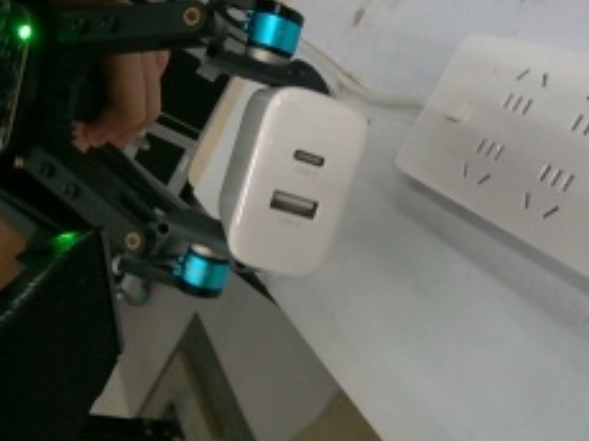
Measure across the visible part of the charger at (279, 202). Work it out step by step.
Real span ≈ 4.8 cm
Opposite edges: (258, 267), (316, 93)
Span in pixels = √((316 − 258)² + (267 − 93)²) = 183 px
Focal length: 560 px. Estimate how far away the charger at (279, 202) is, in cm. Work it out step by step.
Depth = focal length × real span / span in pixels = 560 × 4.8 / 183 = 14.7 cm
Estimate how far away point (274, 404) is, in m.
1.46
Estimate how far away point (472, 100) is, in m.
0.29
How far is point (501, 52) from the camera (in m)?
0.29
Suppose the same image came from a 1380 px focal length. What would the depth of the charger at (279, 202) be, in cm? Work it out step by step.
Depth = focal length × real span / span in pixels = 1380 × 4.8 / 183 = 36.2 cm
